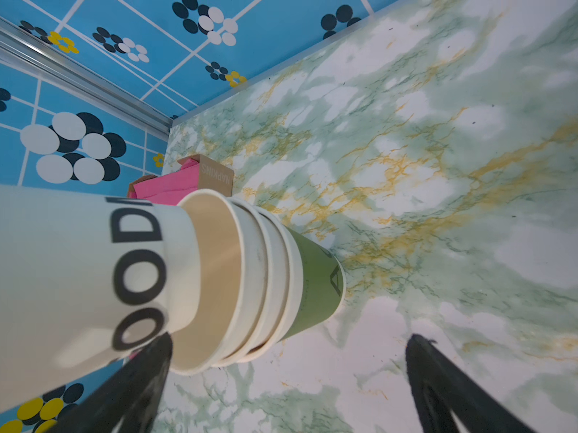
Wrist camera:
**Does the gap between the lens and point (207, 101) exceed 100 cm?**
Nope.

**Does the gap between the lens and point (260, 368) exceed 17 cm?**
Yep.

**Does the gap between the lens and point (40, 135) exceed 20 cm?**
Yep.

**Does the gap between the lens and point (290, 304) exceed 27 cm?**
Nope.

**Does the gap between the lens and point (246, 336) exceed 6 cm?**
Yep.

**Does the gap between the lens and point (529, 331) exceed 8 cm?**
Yep.

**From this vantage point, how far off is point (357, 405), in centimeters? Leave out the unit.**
19.8

